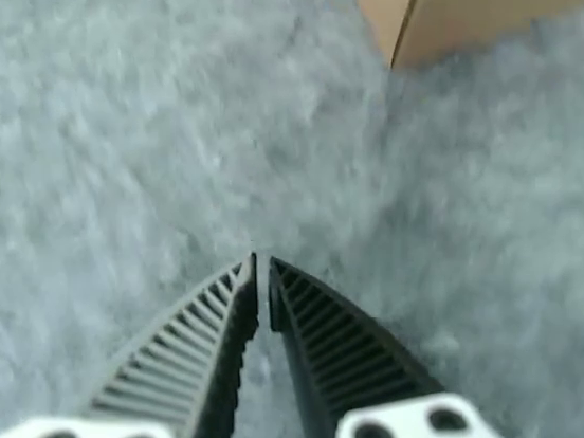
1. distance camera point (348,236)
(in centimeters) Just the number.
17.3
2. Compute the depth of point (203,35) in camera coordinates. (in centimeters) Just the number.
19.6
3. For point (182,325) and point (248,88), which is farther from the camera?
point (248,88)
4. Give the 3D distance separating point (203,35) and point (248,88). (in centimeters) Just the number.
3.0
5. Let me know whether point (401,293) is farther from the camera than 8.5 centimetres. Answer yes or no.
yes
